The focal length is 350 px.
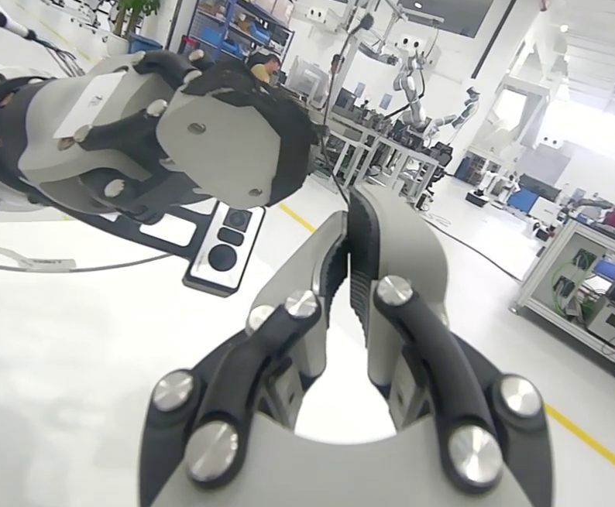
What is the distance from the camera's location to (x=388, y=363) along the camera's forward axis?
0.091 meters

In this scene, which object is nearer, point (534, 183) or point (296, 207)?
point (296, 207)

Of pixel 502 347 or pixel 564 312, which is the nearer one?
pixel 502 347

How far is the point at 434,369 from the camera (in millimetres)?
72

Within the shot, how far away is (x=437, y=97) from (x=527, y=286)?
4086 mm

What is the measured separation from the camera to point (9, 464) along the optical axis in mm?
285

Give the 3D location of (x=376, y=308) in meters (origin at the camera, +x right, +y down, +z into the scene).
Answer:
(0.018, 0.013, 0.088)

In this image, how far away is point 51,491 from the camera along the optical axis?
0.281 metres

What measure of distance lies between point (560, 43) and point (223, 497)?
7.572 metres

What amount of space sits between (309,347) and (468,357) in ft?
0.121

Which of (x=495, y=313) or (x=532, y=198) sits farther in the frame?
(x=532, y=198)

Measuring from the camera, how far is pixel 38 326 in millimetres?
381

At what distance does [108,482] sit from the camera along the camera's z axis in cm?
29.7

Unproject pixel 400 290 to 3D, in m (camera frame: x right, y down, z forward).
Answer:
(0.024, 0.009, 0.087)

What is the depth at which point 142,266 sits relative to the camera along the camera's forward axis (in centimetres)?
52.1

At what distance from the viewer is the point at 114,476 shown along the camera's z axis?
11.86 inches

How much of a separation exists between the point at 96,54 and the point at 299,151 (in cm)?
600.6
